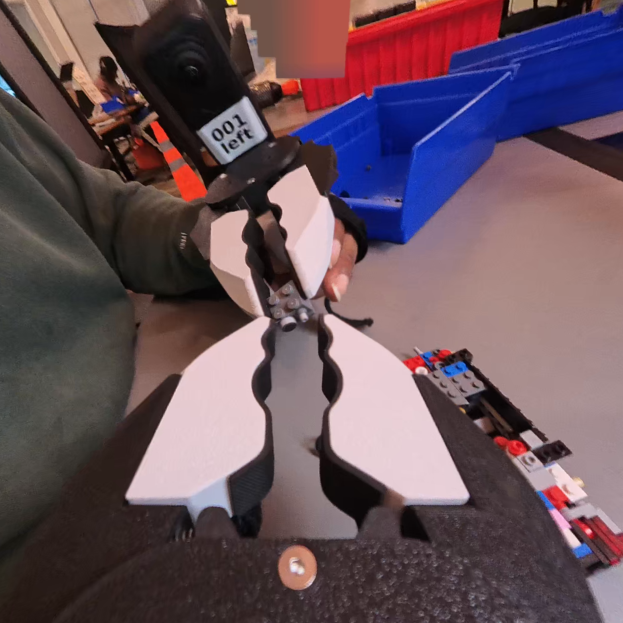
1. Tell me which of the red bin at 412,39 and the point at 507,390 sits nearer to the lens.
the point at 507,390
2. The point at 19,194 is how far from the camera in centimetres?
around 24.9 centimeters
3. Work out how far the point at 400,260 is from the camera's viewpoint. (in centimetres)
around 36.0 centimeters
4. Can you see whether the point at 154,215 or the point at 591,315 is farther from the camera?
the point at 154,215
